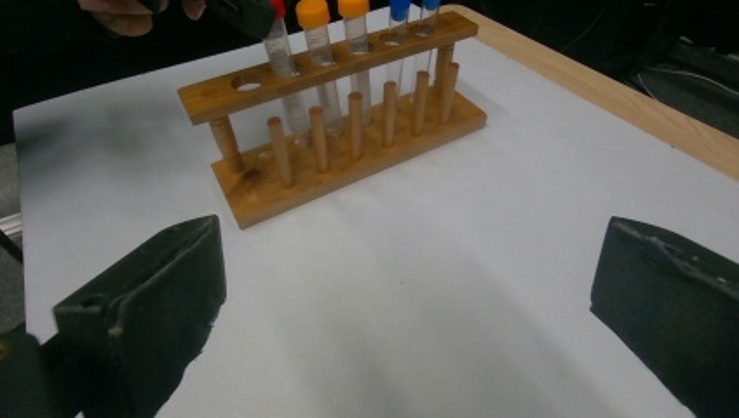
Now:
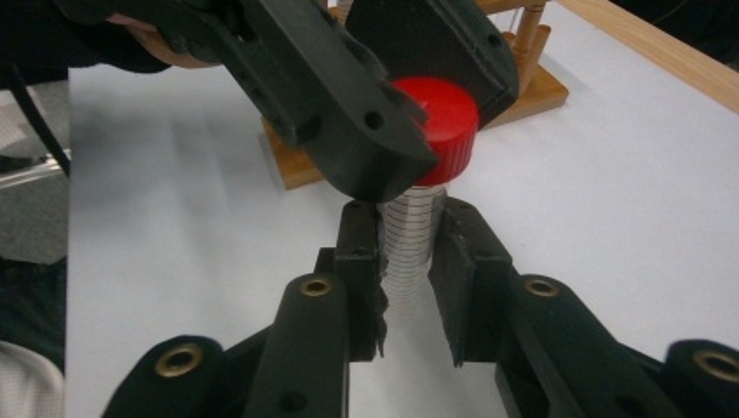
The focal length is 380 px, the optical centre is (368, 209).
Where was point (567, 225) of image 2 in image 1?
[496, 231]
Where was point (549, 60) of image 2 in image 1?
[468, 87]
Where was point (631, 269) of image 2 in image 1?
[553, 262]
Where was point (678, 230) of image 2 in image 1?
[589, 224]
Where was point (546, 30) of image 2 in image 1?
[455, 66]
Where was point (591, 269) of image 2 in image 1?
[519, 266]
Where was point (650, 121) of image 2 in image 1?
[559, 133]
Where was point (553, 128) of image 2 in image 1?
[477, 147]
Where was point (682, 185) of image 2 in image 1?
[589, 185]
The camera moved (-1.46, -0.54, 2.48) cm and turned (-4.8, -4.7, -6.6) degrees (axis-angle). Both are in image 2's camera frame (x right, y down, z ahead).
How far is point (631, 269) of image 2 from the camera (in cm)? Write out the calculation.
Same point in image 1: (553, 262)
Lens distortion: small
Without the rotation = (553, 262) rotated by (4.8, 4.7, 6.6) degrees = (585, 255)
Parallax in x = 585 - 631 = -46 px
Pixels from centre = 585 - 368 = 217 px
Depth = (focal length × move right - pixels from centre × move ahead) / parallax = (380 × (-1.46) - 217 × 2.48) / (-46) = (-554.8 - 538.16) / (-46) = -1092.96 / (-46) = 23.8 cm
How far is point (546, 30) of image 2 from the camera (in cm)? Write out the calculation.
Same point in image 1: (455, 66)
Lens distortion: small
Without the rotation = (455, 66) rotated by (4.8, 4.7, 6.6) degrees = (511, 38)
Parallax in x = 511 - 546 = -35 px
Pixels from centre = 511 - 368 = 143 px
Depth = (focal length × move right - pixels from centre × move ahead) / parallax = (380 × (-1.46) - 143 × 2.48) / (-35) = (-554.8 - 354.64) / (-35) = -909.44 / (-35) = 26.0 cm
